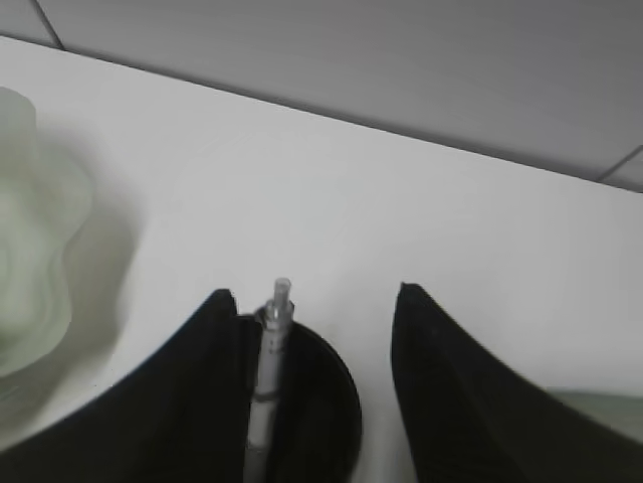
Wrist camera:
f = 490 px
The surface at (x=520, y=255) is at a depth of 31.3 centimetres.
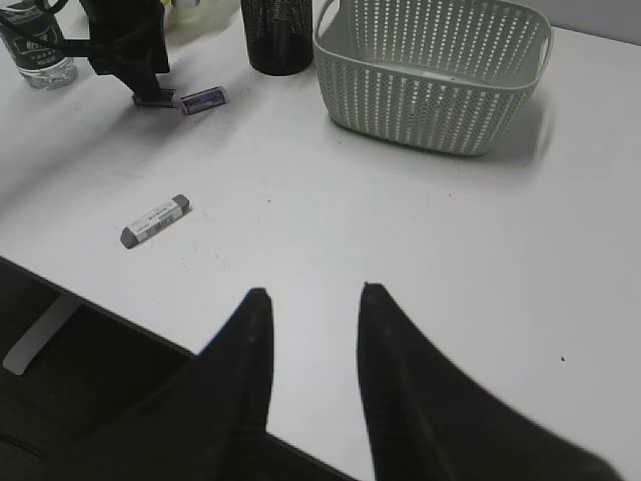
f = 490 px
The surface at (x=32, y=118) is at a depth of 51.5 centimetres.
